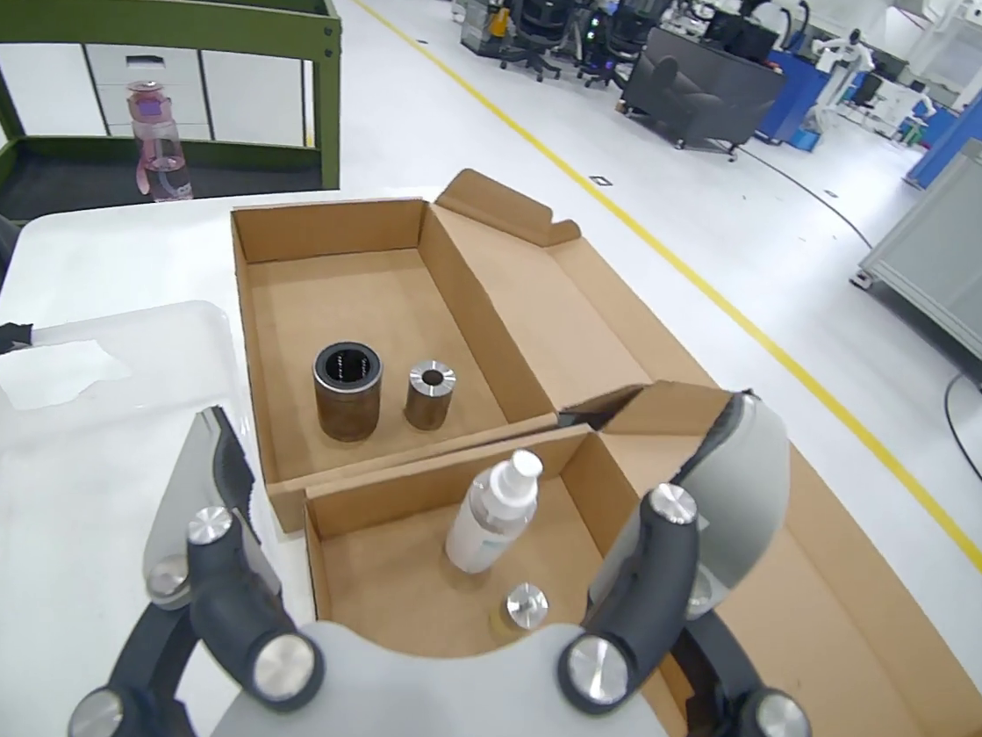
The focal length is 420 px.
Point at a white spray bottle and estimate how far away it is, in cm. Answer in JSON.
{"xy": [491, 515], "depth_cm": 24.2}
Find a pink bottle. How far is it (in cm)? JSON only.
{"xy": [156, 139], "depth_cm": 73.0}
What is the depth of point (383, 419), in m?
0.376
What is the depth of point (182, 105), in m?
1.560
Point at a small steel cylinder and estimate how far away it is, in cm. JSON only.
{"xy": [430, 394], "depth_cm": 34.1}
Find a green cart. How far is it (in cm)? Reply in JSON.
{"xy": [136, 23], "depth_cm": 49.7}
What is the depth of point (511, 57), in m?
3.690
